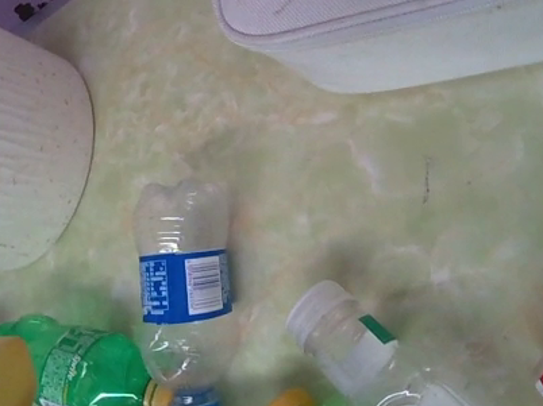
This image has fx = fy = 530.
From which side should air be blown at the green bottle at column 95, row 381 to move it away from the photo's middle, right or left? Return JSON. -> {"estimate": "right"}
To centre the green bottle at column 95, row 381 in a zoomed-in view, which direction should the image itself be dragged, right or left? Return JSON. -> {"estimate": "right"}
